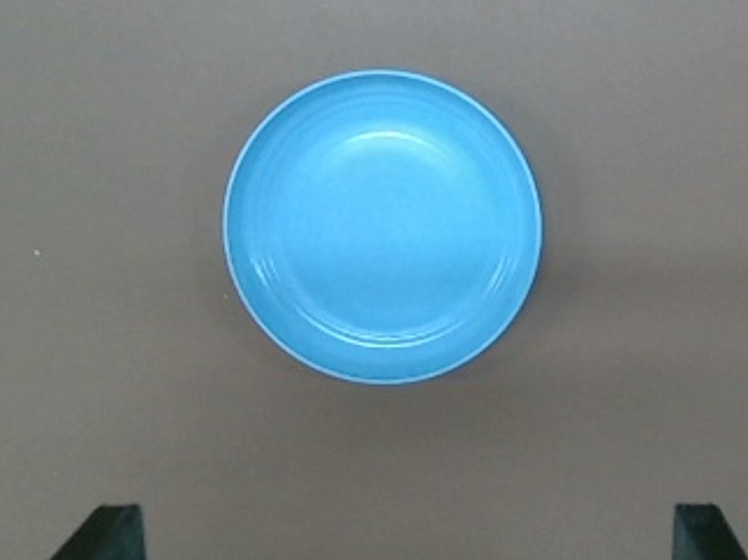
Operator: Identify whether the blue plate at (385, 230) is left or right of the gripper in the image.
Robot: Left.
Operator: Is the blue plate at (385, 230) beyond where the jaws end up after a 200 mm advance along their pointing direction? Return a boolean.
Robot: True
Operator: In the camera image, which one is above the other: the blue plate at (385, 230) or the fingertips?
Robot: The blue plate at (385, 230).
